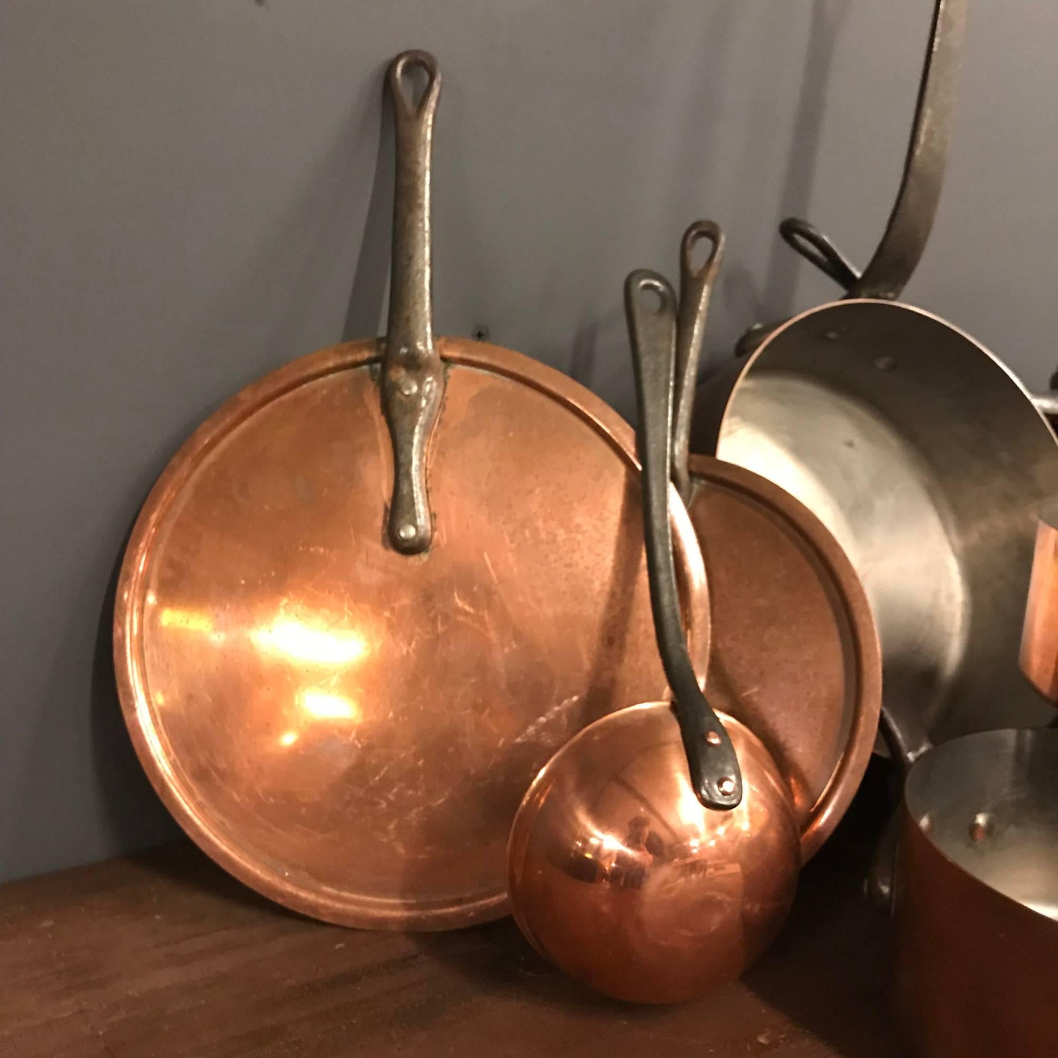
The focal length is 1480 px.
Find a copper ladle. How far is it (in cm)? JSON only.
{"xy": [656, 789], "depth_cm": 65.1}
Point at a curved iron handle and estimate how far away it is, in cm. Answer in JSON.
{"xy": [658, 536], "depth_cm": 72.5}
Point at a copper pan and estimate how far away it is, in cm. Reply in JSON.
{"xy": [387, 604], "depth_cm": 73.8}
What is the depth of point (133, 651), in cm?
71.1
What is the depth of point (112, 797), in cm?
75.7
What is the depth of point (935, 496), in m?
0.91
